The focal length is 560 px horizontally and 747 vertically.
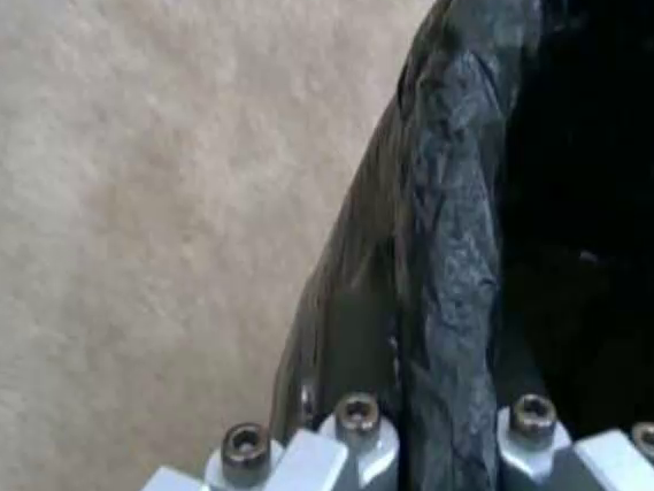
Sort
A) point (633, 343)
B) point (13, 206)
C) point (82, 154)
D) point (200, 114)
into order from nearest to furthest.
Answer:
point (633, 343), point (13, 206), point (82, 154), point (200, 114)

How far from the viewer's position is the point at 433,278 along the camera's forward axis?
9.7 cm

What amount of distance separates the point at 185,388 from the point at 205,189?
5.75 inches

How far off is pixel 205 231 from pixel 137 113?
0.10 m

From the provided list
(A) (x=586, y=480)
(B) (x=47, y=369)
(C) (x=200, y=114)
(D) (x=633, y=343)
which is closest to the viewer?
(A) (x=586, y=480)

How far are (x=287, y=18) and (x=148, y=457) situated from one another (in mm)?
421

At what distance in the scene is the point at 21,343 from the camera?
38.9 centimetres

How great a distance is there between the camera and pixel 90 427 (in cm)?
38.4

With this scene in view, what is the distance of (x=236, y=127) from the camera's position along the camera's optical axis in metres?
0.56

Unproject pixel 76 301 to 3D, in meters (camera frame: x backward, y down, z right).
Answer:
(-0.418, 0.031, -0.181)

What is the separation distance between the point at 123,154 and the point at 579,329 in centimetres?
38.7

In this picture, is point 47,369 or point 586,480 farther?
point 47,369

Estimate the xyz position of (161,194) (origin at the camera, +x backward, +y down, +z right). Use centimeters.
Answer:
(-48.9, -3.2, -13.9)

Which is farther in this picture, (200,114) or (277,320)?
(200,114)

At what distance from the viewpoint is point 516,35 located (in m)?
0.12

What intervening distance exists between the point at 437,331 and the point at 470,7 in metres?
0.06

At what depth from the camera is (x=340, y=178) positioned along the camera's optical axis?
594 mm

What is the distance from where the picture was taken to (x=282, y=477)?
0.08 meters

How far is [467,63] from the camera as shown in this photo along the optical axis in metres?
0.11

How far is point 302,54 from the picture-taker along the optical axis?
655 mm

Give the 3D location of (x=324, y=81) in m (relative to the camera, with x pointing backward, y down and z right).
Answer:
(-0.652, -0.141, -0.001)

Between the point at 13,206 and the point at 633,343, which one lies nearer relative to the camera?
the point at 633,343

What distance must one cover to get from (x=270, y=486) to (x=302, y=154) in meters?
0.52
